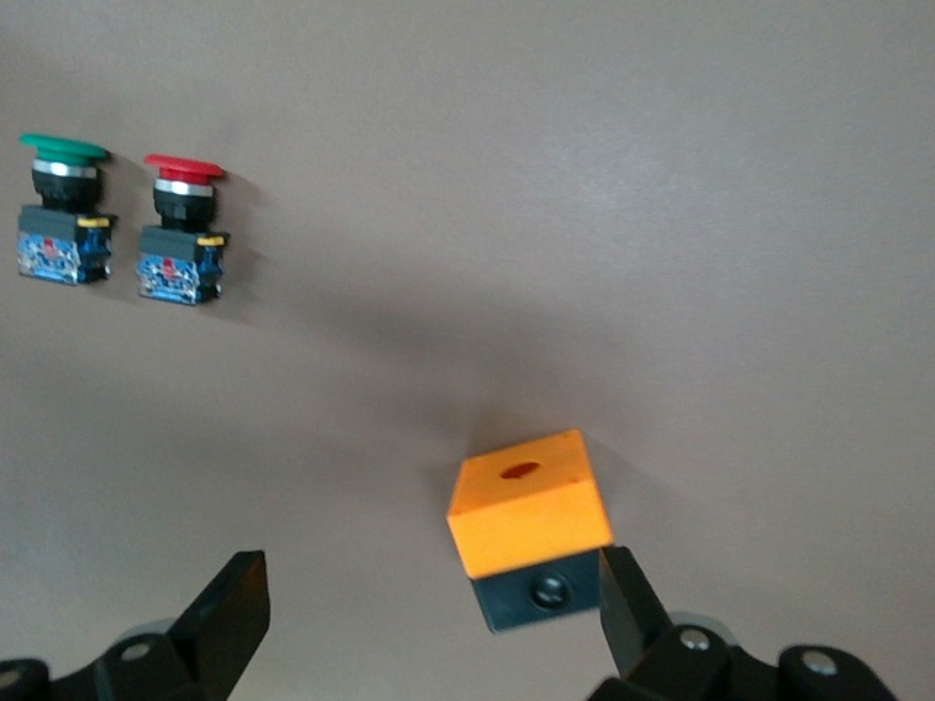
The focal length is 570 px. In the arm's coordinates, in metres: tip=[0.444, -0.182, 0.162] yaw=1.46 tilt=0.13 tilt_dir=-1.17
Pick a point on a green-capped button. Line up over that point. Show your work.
Green-capped button: at (63, 212)
Spot straight below the gripper: (481, 403)
Error right in the picture ~ -0.227 m
Error up in the picture ~ 0.113 m
Picture right, in the arm's axes = (cos(yaw), sin(yaw)) = (cos(1.46), sin(1.46)) = (0.111, 0.994)
Picture up, in the arm's axes = (-sin(yaw), cos(yaw)) = (-0.994, 0.111)
Move = error right * picture right + error up * picture up = -0.227 * (0.111, 0.994) + 0.113 * (-0.994, 0.111) = (-0.138, -0.213) m
Target = tip + move = (0.444, -0.182) + (-0.138, -0.213) = (0.306, -0.395) m
Distance to move = sqrt((-0.138)**2 + (-0.213)**2) = 0.254 m
Lined up before moving (within 0.02 m)? 0.254 >= 0.02, so no
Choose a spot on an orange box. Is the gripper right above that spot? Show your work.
Orange box: at (526, 511)
Spot straight below the gripper: (481, 403)
Error right in the picture ~ 0.027 m
Error up in the picture ~ -0.031 m
Picture right, in the arm's axes = (cos(yaw), sin(yaw)) = (cos(1.46), sin(1.46)) = (0.111, 0.994)
Picture up, in the arm's axes = (-sin(yaw), cos(yaw)) = (-0.994, 0.111)
Move = error right * picture right + error up * picture up = 0.027 * (0.111, 0.994) + (-0.031) * (-0.994, 0.111) = (0.034, 0.023) m
Target = tip + move = (0.444, -0.182) + (0.034, 0.023) = (0.478, -0.159) m
Distance to move = sqrt(0.034**2 + 0.023**2) = 0.041 m
Lined up (within 0.02 m)? 0.041 >= 0.02, so no
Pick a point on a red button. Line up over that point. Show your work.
Red button: at (183, 234)
Spot straight below the gripper: (481, 403)
Error right in the picture ~ -0.157 m
Error up in the picture ~ 0.099 m
Picture right, in the arm's axes = (cos(yaw), sin(yaw)) = (cos(1.46), sin(1.46)) = (0.111, 0.994)
Picture up, in the arm's axes = (-sin(yaw), cos(yaw)) = (-0.994, 0.111)
Move = error right * picture right + error up * picture up = -0.157 * (0.111, 0.994) + 0.099 * (-0.994, 0.111) = (-0.116, -0.145) m
Target = tip + move = (0.444, -0.182) + (-0.116, -0.145) = (0.328, -0.327) m
Distance to move = sqrt((-0.116)**2 + (-0.145)**2) = 0.186 m
Lined up before moving (within 0.02 m)? 0.186 >= 0.02, so no
